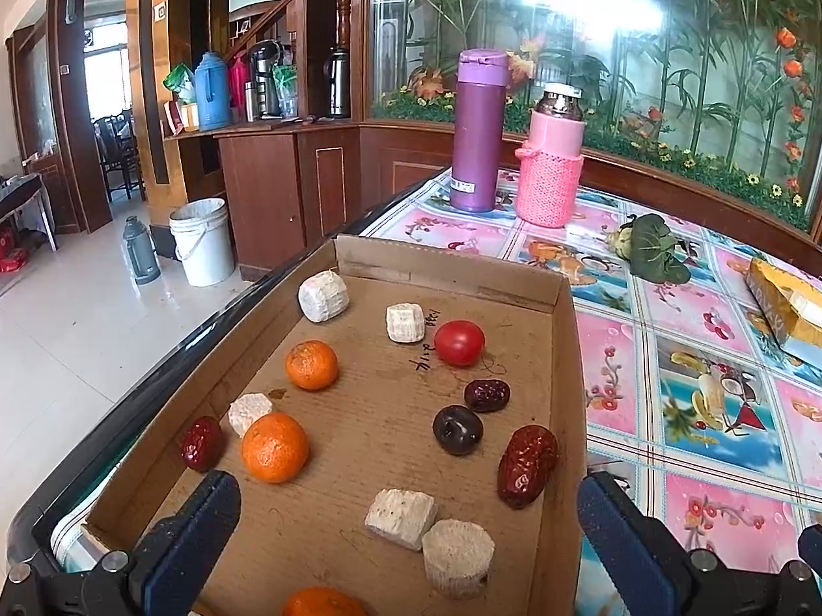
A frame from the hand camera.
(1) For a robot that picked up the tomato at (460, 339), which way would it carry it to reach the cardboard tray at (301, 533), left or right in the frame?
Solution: Left.
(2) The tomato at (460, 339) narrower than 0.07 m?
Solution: Yes.
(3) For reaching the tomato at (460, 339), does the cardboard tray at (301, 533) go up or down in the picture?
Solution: Up.
